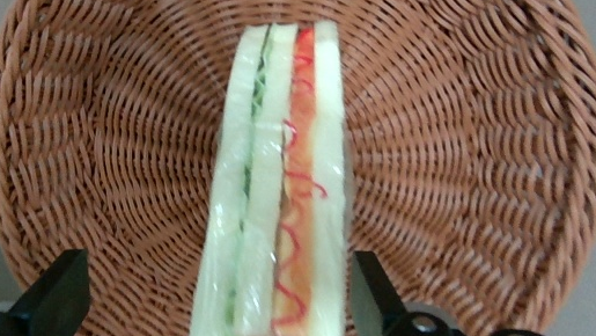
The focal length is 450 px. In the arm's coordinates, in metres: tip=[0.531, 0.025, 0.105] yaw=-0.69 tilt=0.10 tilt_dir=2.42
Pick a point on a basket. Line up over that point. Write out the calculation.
Basket: at (478, 112)
Spot straight below the gripper: (223, 257)
Gap right in the image ≈ 0.122 m
Gap up in the image ≈ 0.039 m
Image right, in the arm's axes = (cos(yaw), sin(yaw)) = (cos(-0.69), sin(-0.69)) = (0.771, -0.637)
Image up, in the arm's axes = (-sin(yaw), cos(yaw)) = (0.637, 0.771)
Move = gap right * image right + gap up * image up = 0.122 * (0.771, -0.637) + 0.039 * (0.637, 0.771) = (0.119, -0.048) m
New position = tip + move = (0.531, 0.025) + (0.119, -0.048) = (0.650, -0.023) m
Distance to move = sqrt(0.119^2 + (-0.048)^2) = 0.128 m
Lined up already (within 0.02 m)? 0.128 >= 0.02, so no
